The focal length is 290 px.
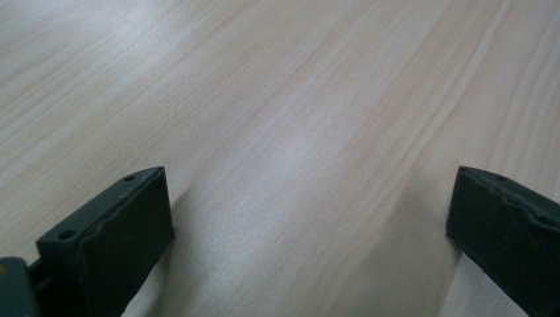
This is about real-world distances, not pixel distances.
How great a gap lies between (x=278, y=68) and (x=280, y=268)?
88mm

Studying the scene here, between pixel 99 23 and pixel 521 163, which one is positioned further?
pixel 99 23

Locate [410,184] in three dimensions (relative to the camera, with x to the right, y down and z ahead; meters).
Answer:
(0.049, 0.010, 0.107)

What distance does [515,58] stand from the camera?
0.444 feet

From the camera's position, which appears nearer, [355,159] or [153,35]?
[355,159]

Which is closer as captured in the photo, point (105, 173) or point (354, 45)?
point (105, 173)

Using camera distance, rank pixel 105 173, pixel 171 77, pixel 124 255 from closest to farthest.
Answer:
pixel 124 255 < pixel 105 173 < pixel 171 77

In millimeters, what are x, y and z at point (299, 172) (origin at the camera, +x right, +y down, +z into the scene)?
(7, 5, 109)

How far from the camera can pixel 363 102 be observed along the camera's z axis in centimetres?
12.4

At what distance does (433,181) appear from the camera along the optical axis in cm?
10.7

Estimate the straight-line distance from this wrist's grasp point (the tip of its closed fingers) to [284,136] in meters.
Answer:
0.018

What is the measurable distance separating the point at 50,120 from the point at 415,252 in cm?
15.2

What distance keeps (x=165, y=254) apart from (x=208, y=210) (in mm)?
20

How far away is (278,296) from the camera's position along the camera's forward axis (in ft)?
0.295

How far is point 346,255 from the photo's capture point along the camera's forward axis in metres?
0.095

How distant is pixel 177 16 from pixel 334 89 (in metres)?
0.092

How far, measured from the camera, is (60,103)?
0.124 m

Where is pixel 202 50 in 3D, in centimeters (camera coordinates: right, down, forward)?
(-3.8, -5.2, 13.8)

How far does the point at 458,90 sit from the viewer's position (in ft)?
0.417

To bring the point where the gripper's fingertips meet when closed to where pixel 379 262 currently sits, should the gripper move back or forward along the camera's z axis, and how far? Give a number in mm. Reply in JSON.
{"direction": "back", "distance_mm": 19}

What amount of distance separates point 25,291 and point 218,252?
55 millimetres

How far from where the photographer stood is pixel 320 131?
11.8 centimetres

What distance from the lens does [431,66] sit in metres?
0.134

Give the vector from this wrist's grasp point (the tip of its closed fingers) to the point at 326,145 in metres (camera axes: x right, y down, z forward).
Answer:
(0.009, -0.013, 0.001)

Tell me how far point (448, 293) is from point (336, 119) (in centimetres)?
7.3

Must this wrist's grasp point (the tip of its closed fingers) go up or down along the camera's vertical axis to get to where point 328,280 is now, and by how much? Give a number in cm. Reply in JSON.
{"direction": "down", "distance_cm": 3.2}

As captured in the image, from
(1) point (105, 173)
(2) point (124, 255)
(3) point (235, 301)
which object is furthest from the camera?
(1) point (105, 173)
